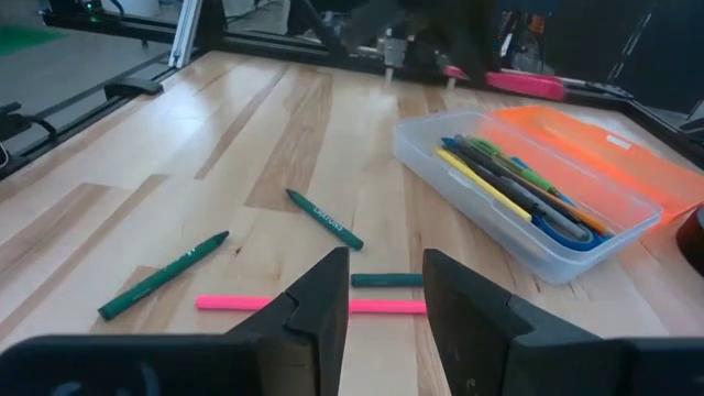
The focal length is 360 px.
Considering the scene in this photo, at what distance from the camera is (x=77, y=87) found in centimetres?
228.8

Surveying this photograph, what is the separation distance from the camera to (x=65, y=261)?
0.733 ft

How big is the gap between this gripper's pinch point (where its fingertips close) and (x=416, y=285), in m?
0.142

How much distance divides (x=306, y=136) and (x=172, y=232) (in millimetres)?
186

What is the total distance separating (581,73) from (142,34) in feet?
13.176

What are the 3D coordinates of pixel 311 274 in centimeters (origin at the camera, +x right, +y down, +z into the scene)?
(-1.0, 1.7, 8.5)

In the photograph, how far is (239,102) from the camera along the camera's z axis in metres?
0.447

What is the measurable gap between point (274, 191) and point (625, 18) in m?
4.204

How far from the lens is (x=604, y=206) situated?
1.065 ft

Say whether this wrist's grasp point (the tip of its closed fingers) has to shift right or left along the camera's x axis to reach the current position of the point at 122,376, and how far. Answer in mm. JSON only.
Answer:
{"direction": "left", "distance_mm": 34}

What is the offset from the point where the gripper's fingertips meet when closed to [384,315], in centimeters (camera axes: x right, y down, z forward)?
(0.9, 5.2, 11.1)

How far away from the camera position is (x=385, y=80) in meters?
0.587

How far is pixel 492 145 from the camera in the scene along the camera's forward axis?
1.300 ft

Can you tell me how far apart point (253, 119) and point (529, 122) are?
0.359m

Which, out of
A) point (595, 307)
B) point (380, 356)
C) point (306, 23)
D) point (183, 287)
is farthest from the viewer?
point (306, 23)

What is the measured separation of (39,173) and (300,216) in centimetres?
21.6

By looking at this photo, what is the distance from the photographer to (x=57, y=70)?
8.031ft

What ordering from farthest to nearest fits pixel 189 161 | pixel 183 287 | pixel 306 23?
1. pixel 306 23
2. pixel 189 161
3. pixel 183 287

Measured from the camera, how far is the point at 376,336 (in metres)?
0.208

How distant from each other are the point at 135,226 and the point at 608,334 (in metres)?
0.331

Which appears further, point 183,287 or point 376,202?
point 376,202

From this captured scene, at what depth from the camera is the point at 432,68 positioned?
60.2 centimetres

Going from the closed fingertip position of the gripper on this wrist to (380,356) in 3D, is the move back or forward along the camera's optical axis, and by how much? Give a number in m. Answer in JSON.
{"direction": "forward", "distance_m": 0.088}

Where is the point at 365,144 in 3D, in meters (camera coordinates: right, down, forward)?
(0.014, -0.062, 0.400)

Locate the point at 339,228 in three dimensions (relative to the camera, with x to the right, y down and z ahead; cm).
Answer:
(-1.0, 2.1, 27.2)

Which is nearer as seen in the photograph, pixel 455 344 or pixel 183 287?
pixel 455 344

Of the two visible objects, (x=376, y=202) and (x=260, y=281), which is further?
(x=376, y=202)
